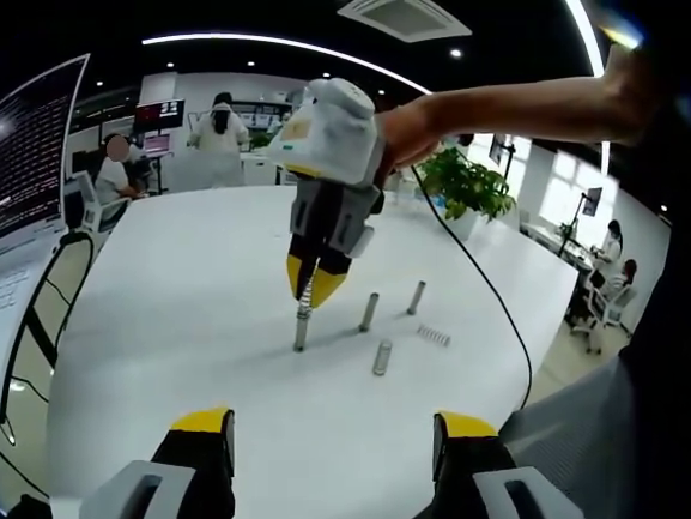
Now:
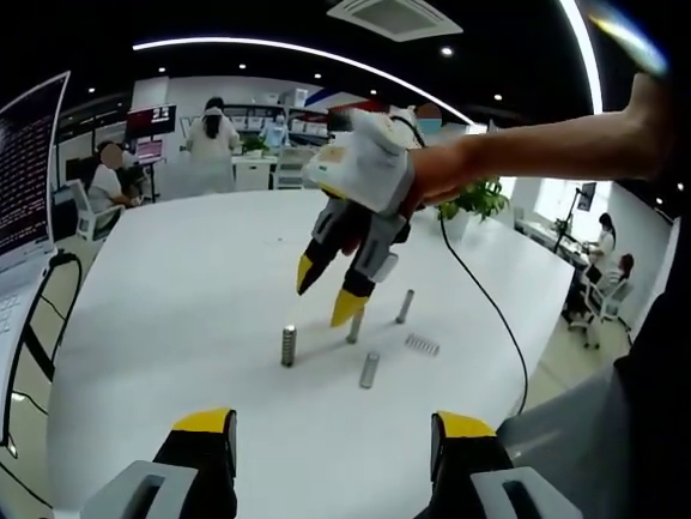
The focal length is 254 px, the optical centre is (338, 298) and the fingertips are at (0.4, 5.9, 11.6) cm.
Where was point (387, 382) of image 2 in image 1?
[397, 372]
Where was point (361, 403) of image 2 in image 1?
[372, 391]
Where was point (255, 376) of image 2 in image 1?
[260, 365]
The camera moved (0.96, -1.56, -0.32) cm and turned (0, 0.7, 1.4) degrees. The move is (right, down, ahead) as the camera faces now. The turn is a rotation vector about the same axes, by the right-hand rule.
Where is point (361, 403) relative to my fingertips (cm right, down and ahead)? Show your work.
Match in image 1: (372, 391)
Lens distortion: too large to triangulate
Depth by eye: about 26.8 cm
Right of the camera: about 2.5 cm
Down from the camera: about 11.7 cm
From the fingertips = (right, down, depth) - fingertips = (2.5, 11.7, 26.8) - (0.4, 5.9, 11.6) = (2.1, 5.8, 15.2) cm
Would closing now pinch that exact spot? no
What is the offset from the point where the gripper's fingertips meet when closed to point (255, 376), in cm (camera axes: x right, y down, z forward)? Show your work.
Match in image 1: (260, 365)
Lens distortion: too large to triangulate
Depth by eye: about 27.4 cm
Right of the camera: about -9.6 cm
Down from the camera: about 9.0 cm
From the fingertips = (right, down, depth) - fingertips = (-9.6, 9.0, 27.4) - (0.4, 5.9, 11.6) = (-10.0, 3.1, 15.8) cm
Would closing now pinch that exact spot? no
